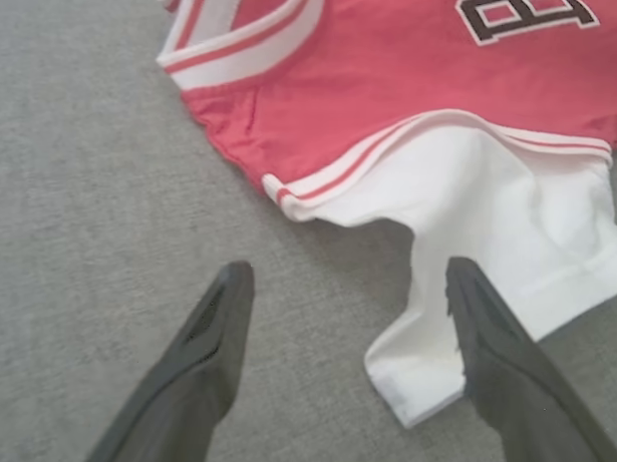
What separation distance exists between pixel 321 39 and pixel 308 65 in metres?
0.017

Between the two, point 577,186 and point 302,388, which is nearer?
point 302,388

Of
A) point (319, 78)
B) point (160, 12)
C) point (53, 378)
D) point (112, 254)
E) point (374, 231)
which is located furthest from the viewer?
point (160, 12)

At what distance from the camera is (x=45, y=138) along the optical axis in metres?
0.177

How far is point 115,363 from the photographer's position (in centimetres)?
13.3

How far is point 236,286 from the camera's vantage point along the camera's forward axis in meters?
0.095

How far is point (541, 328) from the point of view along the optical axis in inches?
5.79

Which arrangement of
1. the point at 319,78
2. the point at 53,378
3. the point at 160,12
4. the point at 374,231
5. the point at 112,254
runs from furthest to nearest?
the point at 160,12 > the point at 319,78 > the point at 374,231 > the point at 112,254 > the point at 53,378

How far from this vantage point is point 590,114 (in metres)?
0.223

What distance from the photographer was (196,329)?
0.281ft

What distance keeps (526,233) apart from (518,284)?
0.020 m

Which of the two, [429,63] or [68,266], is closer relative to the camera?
[68,266]

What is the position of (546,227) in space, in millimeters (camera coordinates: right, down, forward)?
(86, -1, 170)

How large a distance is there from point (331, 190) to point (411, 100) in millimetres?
77

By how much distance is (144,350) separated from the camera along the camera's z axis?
136 mm

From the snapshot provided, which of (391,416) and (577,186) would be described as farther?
(577,186)

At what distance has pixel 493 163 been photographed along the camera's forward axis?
176mm

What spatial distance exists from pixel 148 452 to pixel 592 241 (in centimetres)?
16.1

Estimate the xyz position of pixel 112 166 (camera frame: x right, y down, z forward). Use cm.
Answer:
(-6.7, -2.2, 17.3)

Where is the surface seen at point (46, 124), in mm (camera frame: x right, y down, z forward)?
(-93, -38, 181)

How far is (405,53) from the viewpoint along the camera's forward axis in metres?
0.226

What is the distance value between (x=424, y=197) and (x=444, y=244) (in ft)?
0.052

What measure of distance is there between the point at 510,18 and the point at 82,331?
8.88 inches
